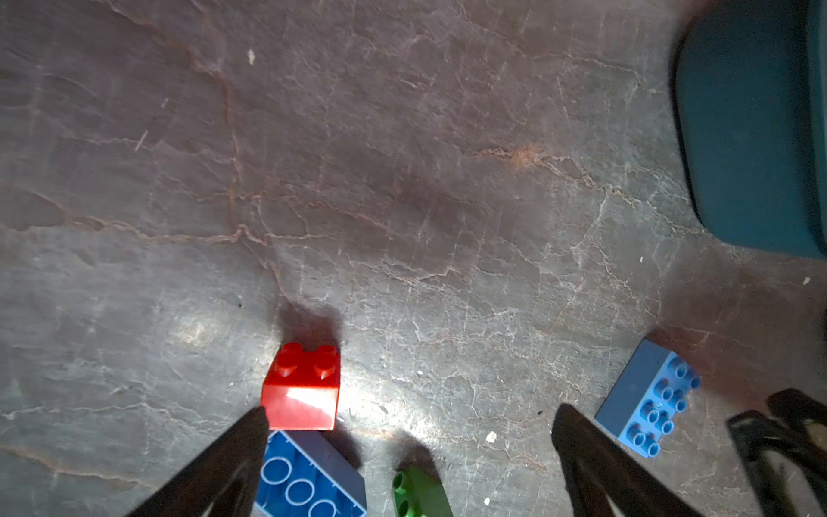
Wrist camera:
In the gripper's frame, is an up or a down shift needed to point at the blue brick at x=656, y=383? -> Down.
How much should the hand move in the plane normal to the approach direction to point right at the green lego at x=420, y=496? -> 0.7 centimetres to the right, 9.0 centimetres down.
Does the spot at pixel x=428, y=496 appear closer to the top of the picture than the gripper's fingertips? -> No.
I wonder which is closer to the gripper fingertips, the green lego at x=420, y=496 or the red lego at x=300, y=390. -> The red lego.
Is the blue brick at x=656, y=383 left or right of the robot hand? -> Right.
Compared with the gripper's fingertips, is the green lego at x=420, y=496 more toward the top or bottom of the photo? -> Bottom.
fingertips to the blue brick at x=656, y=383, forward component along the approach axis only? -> 6.9 centimetres.
